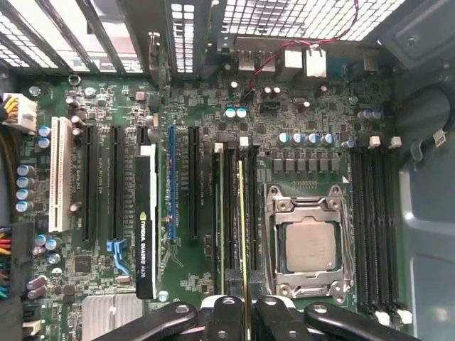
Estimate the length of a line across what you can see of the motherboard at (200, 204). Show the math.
Real size ≈ 27.1 cm
Edges: (21, 210), (354, 200)
Size in the image = √((354 − 21)² + (210 − 200)²) = 333 px
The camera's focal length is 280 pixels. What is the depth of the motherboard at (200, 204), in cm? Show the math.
Depth = focal length × real size ÷ size in the image = 280 × 27.1 ÷ 333 = 22.8 cm
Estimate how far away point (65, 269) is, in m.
0.216
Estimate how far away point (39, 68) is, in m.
0.213
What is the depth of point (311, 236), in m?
0.236
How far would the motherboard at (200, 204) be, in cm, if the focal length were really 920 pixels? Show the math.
Depth = focal length × real size ÷ size in the image = 920 × 27.1 ÷ 333 = 74.9 cm
